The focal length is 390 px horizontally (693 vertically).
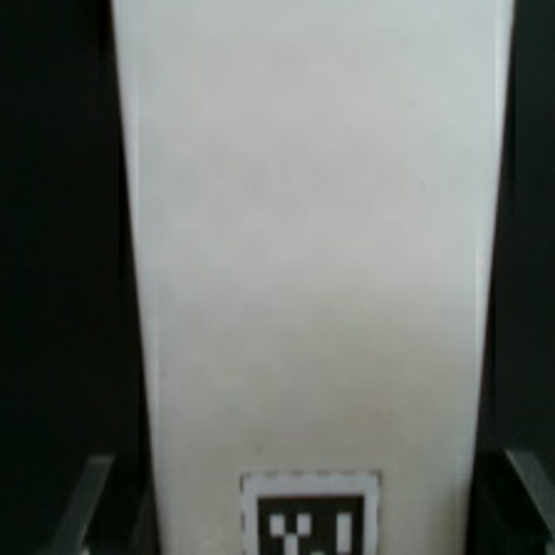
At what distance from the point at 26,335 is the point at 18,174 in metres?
0.06

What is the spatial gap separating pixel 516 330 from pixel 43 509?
1.048ft

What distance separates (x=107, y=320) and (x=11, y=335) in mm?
59

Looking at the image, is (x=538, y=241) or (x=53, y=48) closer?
(x=53, y=48)

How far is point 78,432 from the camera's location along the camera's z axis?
254 millimetres

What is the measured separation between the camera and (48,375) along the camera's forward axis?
246 millimetres

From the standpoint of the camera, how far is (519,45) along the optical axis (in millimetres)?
222

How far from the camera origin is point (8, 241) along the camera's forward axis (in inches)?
9.01

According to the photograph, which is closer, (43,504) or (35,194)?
(35,194)

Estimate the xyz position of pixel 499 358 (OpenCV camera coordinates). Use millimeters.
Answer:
(142, 31, 257)

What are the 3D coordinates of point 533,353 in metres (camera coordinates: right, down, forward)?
(0.165, 0.029, 0.257)

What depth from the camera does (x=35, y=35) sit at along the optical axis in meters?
0.21

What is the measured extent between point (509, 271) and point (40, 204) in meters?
0.28

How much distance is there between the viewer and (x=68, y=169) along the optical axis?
0.22 metres

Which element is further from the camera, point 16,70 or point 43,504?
point 43,504

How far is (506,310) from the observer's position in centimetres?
25.1

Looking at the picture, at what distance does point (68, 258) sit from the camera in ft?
0.76

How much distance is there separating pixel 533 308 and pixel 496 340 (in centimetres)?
2.6

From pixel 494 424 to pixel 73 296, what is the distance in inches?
10.81

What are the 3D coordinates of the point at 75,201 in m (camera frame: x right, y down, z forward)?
(-0.119, -0.023, 0.226)

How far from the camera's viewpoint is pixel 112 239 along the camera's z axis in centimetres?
23.1
